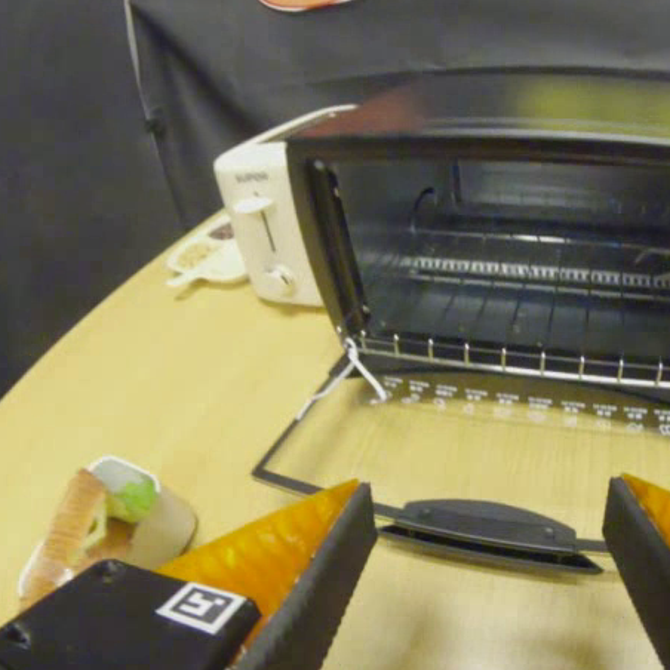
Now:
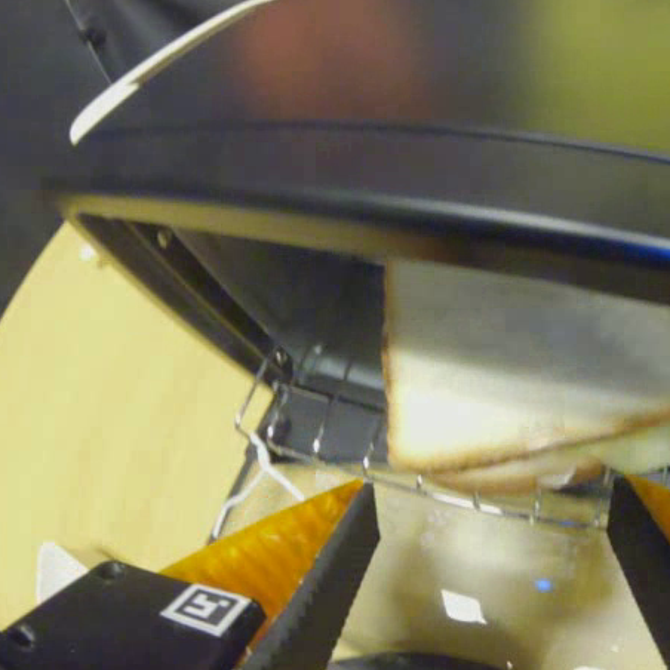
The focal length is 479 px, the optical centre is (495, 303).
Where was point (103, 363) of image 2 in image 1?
[194, 363]
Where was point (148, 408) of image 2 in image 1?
[242, 389]
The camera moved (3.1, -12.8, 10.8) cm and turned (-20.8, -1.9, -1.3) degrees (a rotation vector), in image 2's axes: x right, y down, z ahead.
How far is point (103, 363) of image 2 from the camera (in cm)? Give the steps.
Same point in image 1: (194, 363)
Lens distortion: too large to triangulate
Estimated depth ~ 25.3 cm
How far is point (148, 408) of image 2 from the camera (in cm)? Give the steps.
Same point in image 1: (242, 389)
Lens distortion: too large to triangulate
Estimated depth ~ 23.5 cm
